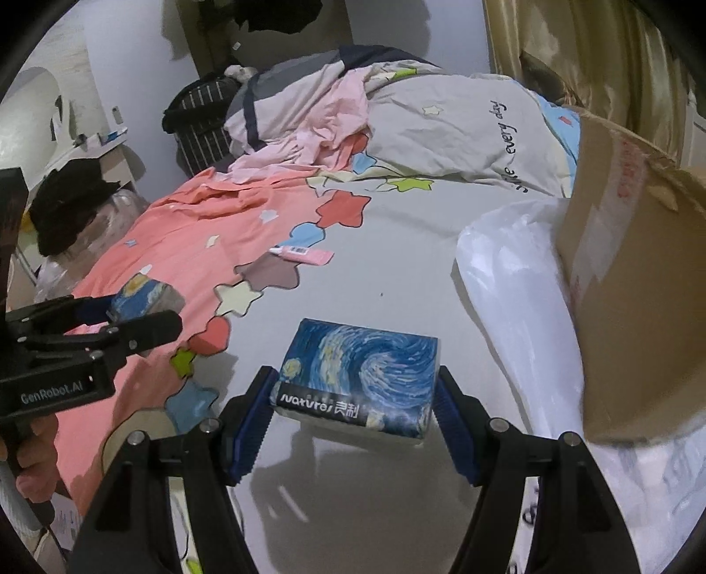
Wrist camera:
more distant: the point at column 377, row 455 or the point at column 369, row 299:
the point at column 369, row 299
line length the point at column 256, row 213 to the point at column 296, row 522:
0.376 meters
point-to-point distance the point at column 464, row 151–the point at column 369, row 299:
0.314 meters
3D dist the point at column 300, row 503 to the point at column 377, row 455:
0.056 meters
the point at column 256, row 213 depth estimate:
0.368 meters
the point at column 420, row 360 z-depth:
0.101 meters
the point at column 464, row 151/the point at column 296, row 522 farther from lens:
the point at column 464, row 151
